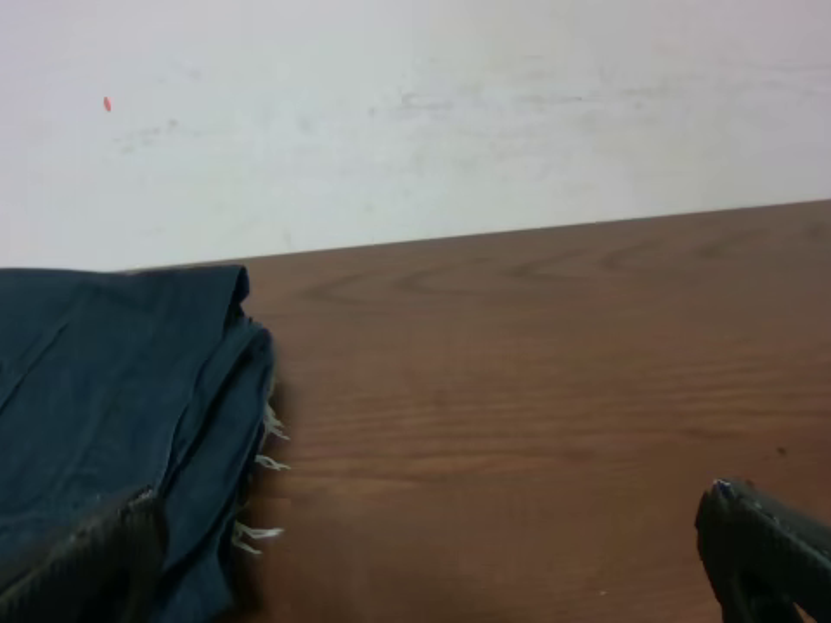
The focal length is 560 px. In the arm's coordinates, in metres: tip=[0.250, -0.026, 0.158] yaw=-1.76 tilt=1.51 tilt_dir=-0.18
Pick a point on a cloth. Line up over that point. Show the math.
Cloth: pixel (73, 383)
Going straight down, the gripper lands: below the image
Gap right in the image: about -0.189 m
Gap up in the image: about 0.165 m
Image right, in the arm's axes = (cos(yaw), sin(yaw)) = (cos(-1.76), sin(-1.76)) = (-0.188, -0.982)
Image up, in the arm's axes = (-sin(yaw), cos(yaw)) = (0.982, -0.188)
Move = gap right * image right + gap up * image up = -0.189 * (-0.188, -0.982) + 0.165 * (0.982, -0.188) = (0.198, 0.155) m
Target = tip + move = (0.250, -0.026) + (0.198, 0.155) = (0.448, 0.129) m
Distance to move = sqrt(0.198^2 + 0.155^2) = 0.251 m
Already lined up (within 0.02 m)? 0.251 >= 0.02, so no
